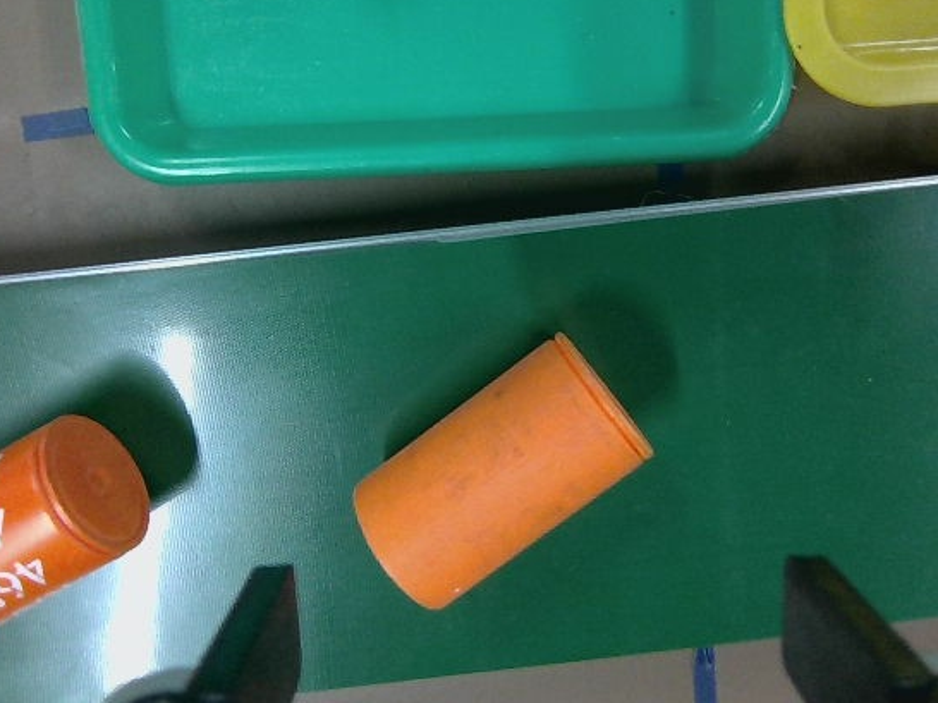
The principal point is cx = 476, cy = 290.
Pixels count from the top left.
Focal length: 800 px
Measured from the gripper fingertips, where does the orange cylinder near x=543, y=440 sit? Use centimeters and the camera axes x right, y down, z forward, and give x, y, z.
[0.8, -1.4, 7.0]
